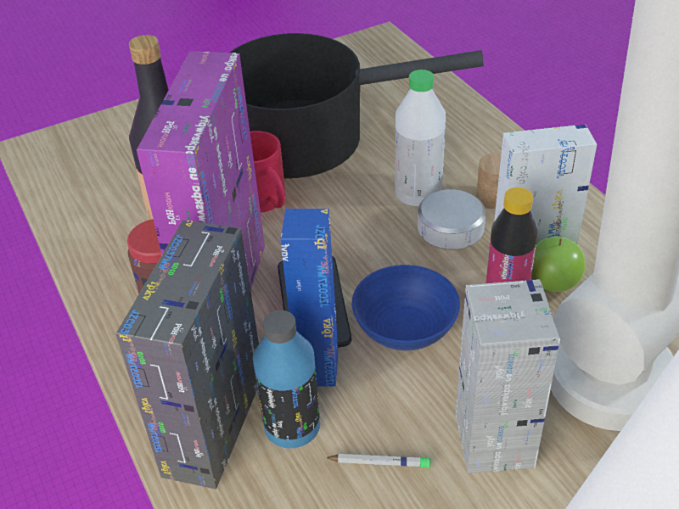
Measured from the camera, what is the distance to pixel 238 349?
88.0 centimetres

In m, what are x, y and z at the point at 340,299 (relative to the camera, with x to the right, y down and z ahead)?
(0.002, 0.053, 1.049)

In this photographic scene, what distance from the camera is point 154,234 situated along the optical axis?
1.002m

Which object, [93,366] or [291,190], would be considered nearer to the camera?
[93,366]

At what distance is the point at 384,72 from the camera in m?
1.208

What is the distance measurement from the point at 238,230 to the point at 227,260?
0.036 m

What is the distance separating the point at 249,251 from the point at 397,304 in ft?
0.610

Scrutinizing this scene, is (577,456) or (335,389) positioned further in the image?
(335,389)

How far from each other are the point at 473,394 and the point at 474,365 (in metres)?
0.033

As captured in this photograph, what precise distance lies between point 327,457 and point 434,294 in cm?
24.2

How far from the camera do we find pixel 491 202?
116.4cm

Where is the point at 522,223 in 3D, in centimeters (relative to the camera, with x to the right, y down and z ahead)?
(19.5, -3.3, 94.7)

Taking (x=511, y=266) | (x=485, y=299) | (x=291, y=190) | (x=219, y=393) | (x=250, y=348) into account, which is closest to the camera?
(x=485, y=299)

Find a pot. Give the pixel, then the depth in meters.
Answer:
(314, 81), 1.344 meters

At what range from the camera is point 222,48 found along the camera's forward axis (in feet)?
10.272

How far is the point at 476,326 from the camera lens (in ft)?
2.500

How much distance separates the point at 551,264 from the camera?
39.99 inches

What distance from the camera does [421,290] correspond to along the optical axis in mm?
1039
